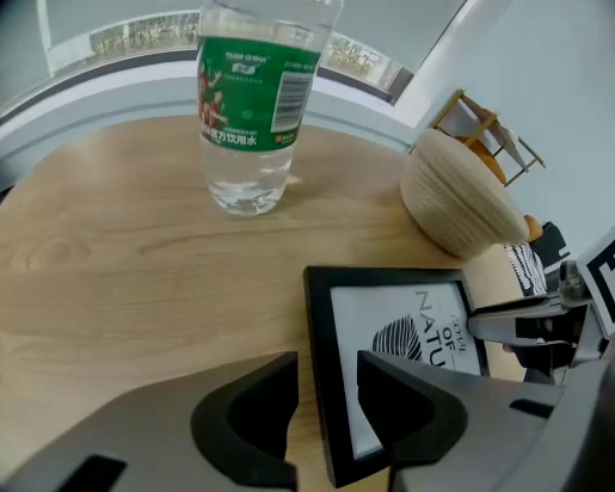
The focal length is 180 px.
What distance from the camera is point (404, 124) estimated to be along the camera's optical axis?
2.620 feet

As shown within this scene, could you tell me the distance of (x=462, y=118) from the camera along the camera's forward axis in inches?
27.89

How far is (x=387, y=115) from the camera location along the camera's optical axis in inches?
29.74

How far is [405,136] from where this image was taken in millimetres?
867

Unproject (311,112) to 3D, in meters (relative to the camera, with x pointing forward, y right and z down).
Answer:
(0.725, 0.003, -0.596)

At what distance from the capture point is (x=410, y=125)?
0.812 metres

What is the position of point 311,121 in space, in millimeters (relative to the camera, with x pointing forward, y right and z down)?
(763, 5, -578)

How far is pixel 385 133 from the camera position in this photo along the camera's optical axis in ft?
2.780

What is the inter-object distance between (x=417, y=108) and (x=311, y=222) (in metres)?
1.220

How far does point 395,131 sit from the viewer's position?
84.0cm

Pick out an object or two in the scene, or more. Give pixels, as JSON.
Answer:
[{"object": "clear water bottle", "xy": [253, 93]}]

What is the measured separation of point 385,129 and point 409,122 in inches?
7.59

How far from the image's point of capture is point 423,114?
2.645 feet
